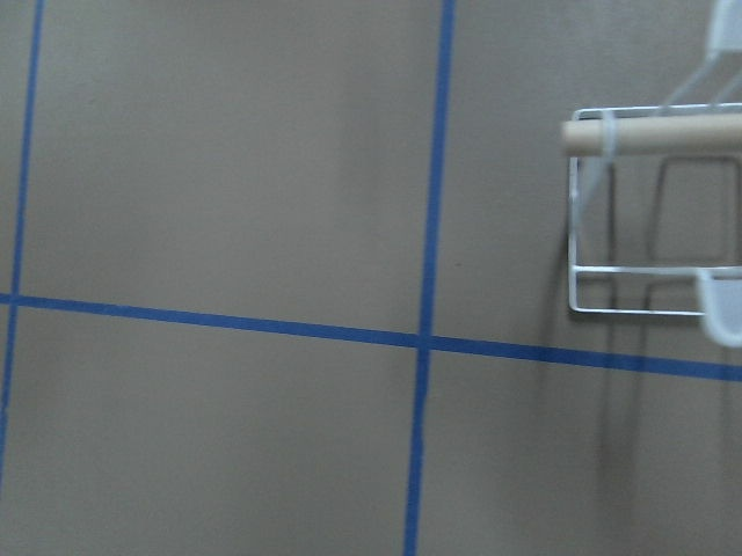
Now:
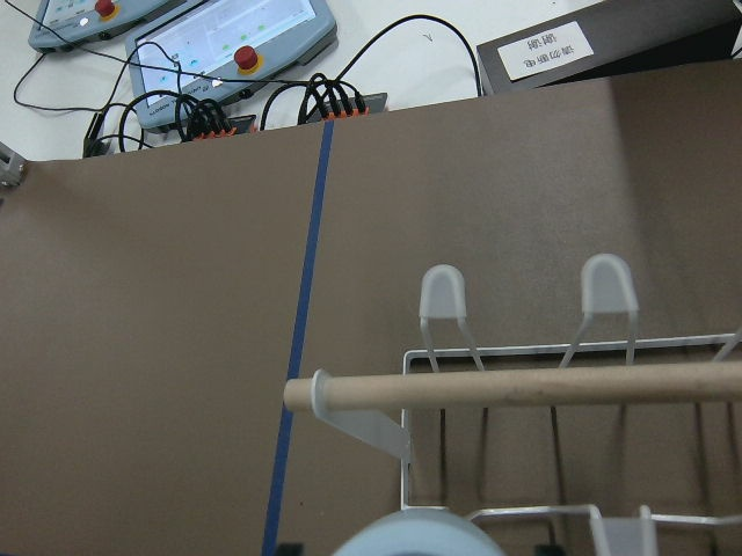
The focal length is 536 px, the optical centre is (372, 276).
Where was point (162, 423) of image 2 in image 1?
[298, 190]
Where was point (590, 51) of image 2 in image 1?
out of view
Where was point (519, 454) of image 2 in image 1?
[697, 215]
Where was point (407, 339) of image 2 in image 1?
[572, 97]
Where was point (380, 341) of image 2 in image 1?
[540, 99]
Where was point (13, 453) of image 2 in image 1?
[143, 222]
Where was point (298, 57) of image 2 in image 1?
out of view
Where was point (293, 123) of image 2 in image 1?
out of view
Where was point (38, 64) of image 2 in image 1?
out of view
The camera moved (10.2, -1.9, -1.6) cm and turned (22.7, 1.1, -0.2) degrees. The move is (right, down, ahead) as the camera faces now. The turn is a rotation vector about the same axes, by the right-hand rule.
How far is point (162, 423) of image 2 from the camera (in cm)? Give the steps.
Match in image 1: (298, 190)
Lens distortion: small
Without the rotation = (298, 190) rotated by (-22.7, -1.1, 0.2) degrees = (286, 405)
Parallax in x = 286 - 162 = 124 px
Pixels from centre = 286 - 372 = -86 px
Depth = (focal length * move right - pixels from centre * move ahead) / parallax = (536 * 10.2 - (-86) * (-1.6)) / 124 = (5467.2 - 137.6) / 124 = 5329.6 / 124 = 43.0 cm
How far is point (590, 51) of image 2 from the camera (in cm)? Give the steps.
Match in image 1: out of view, so can't triangulate
Depth by eye ≈ 50.6 cm
